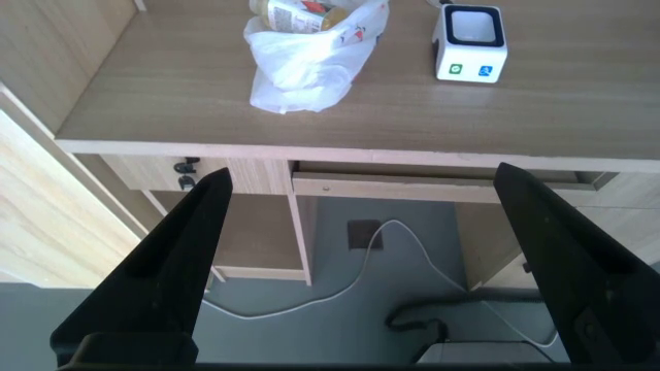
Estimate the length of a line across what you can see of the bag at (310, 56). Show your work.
True size: about 14.5 cm
Endpoints: (255, 60), (370, 53)
Size in the image = sqrt((370 - 255)^2 + (60 - 53)^2) = 115 px
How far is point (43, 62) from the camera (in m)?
0.45
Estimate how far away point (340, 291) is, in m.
1.04
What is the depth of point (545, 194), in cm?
10.3
